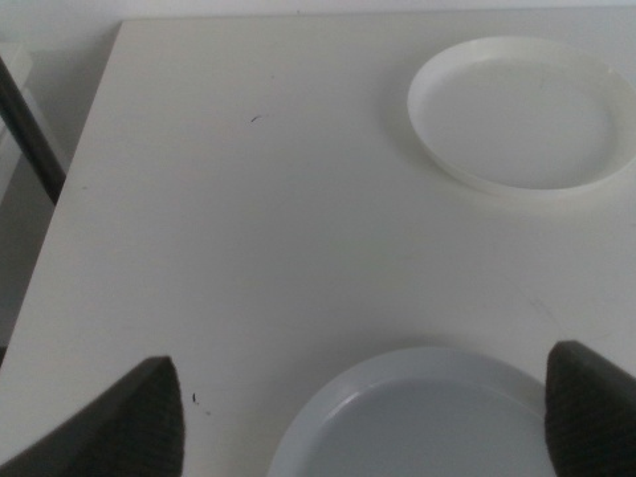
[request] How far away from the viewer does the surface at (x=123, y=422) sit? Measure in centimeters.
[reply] 9 centimeters.
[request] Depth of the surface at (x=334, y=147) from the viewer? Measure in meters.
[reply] 0.48 meters.
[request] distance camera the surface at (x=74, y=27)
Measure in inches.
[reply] 24 inches.
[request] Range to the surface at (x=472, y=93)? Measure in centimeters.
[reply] 51 centimeters.
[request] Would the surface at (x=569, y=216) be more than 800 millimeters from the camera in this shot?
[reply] No.
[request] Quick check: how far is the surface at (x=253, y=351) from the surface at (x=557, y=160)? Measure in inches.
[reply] 11 inches.
